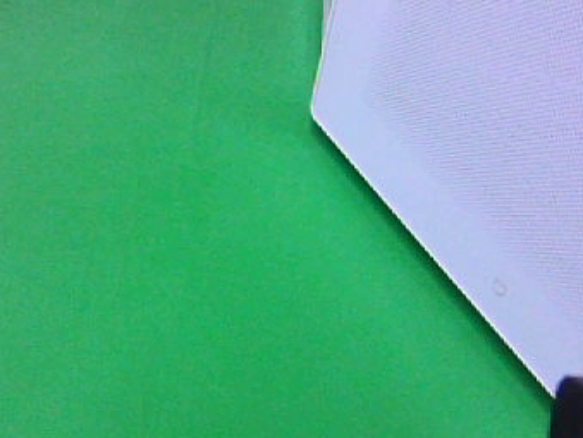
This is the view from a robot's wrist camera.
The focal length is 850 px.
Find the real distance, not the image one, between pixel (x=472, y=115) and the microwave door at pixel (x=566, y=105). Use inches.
2.2 inches
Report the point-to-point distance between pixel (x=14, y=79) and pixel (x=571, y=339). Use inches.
14.8 inches
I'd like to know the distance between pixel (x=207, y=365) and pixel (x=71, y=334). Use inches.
2.8 inches
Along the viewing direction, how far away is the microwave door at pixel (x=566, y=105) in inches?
14.2 inches
